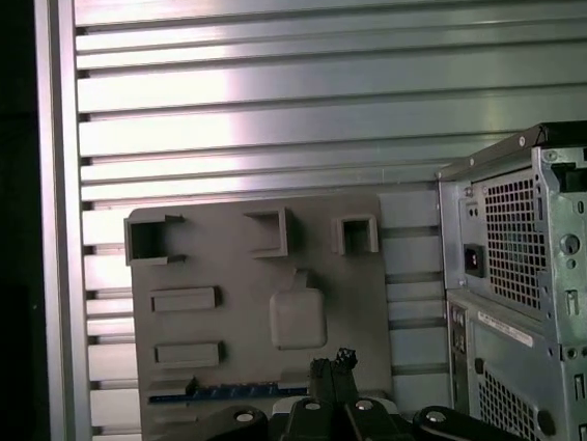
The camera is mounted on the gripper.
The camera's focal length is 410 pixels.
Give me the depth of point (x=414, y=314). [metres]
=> Around 0.353 metres.
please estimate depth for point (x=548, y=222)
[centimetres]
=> That's 18.3 centimetres.
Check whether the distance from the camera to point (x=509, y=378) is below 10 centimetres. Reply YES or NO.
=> NO
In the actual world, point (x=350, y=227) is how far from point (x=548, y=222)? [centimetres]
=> Approximately 16.8 centimetres.
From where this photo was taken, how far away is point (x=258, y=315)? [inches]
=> Estimated at 13.9 inches.
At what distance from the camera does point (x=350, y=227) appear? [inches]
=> That's 13.2 inches.
